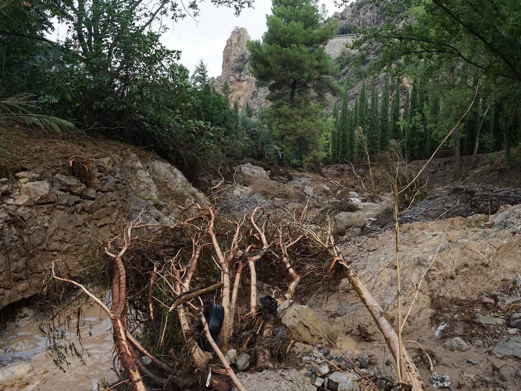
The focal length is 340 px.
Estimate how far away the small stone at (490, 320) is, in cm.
292.0
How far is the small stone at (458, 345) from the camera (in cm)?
269.7
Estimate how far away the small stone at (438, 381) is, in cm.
232.4
